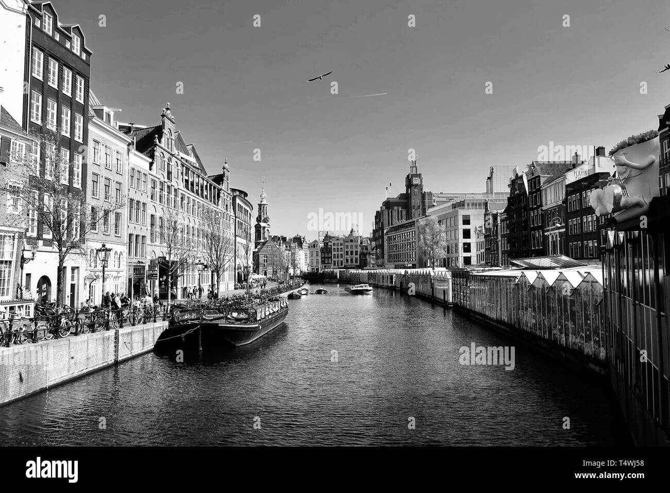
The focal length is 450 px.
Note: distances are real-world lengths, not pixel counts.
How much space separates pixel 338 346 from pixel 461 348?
364 inches

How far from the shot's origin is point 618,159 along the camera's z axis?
8.43m

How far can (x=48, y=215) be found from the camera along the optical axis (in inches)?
1171

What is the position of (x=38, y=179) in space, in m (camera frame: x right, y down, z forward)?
(-18.44, -4.19, 28.33)

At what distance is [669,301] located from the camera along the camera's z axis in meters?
8.40

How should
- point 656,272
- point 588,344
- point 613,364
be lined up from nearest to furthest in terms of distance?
point 656,272
point 613,364
point 588,344

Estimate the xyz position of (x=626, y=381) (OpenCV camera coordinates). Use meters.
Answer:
(10.00, 4.62, 15.61)

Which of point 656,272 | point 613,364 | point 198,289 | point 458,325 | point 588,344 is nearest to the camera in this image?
point 656,272

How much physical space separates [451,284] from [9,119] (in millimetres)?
59731

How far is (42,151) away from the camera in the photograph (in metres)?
32.0

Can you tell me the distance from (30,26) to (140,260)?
26.4m

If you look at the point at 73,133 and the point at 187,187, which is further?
the point at 187,187

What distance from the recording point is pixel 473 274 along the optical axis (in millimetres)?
56469

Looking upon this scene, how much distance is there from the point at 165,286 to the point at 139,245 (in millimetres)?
8104

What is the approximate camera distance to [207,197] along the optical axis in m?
78.1

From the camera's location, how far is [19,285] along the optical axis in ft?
96.4

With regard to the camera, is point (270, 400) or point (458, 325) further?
point (458, 325)

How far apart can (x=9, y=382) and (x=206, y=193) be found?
61.7 m

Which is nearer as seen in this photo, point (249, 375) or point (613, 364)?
point (613, 364)

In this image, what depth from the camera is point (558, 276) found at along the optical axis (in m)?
28.9

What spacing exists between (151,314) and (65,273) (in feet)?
32.6

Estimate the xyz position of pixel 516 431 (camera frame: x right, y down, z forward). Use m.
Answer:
(6.54, 6.67, 16.38)

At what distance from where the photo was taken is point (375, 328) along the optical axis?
4650cm
